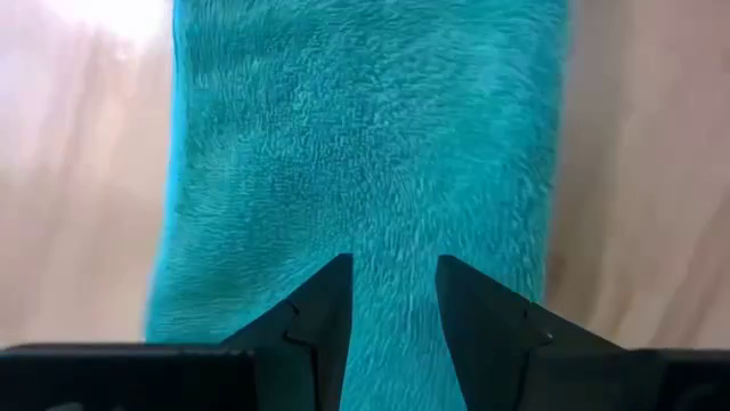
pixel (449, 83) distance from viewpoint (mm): 124
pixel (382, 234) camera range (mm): 130
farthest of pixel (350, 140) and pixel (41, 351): pixel (350, 140)
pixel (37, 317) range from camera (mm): 164
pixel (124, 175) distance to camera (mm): 150
